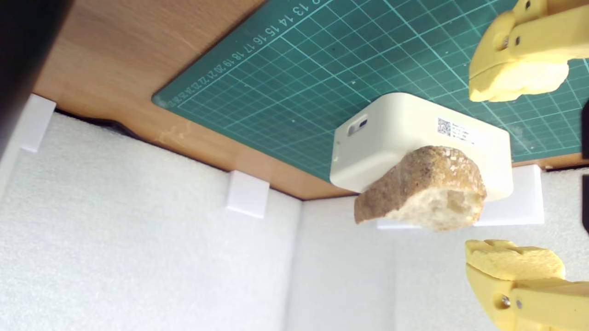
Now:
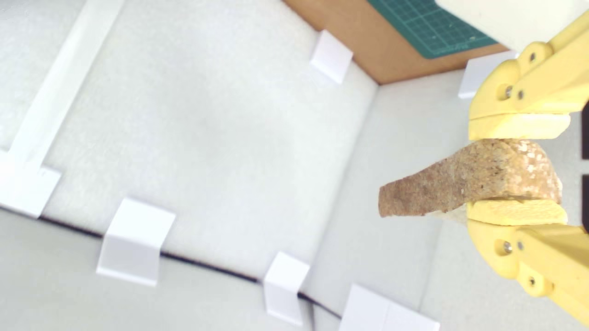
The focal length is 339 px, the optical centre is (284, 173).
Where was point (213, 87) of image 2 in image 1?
[115, 276]
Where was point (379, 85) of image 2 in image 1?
[302, 202]
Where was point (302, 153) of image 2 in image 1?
[235, 305]
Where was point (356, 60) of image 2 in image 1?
[274, 187]
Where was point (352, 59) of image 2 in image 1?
[270, 188]
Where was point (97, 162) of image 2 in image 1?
out of view
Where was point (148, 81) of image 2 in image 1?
[34, 301]
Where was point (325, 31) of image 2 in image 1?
[235, 171]
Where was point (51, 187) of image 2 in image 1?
out of view
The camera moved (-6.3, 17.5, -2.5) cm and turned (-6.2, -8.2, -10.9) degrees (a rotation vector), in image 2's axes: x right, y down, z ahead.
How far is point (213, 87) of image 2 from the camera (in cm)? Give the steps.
Match in image 1: (115, 276)
Lens distortion: small
Without the rotation = (115, 276) rotated by (6.2, 8.2, 10.9) degrees = (163, 206)
Disparity in y = 206 - 87 = 119 px
Pixels from centre = 206 - 173 = 33 px
Depth = (focal length · move down - pixels from centre · move ahead) / disparity = (339 · 17.5 - 33 · (-2.5)) / 119 = (5932.5 - (-82.5)) / 119 = 6015 / 119 = 50.5 cm
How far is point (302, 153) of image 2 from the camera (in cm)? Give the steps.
Match in image 1: (235, 305)
Lens distortion: small
Without the rotation = (235, 305) rotated by (6.2, 8.2, 10.9) degrees = (265, 256)
Disparity in y = 256 - 153 = 103 px
Pixels from centre = 256 - 173 = 83 px
Depth = (focal length · move down - pixels from centre · move ahead) / disparity = (339 · 17.5 - 83 · (-2.5)) / 103 = (5932.5 - (-207.5)) / 103 = 6140 / 103 = 59.6 cm
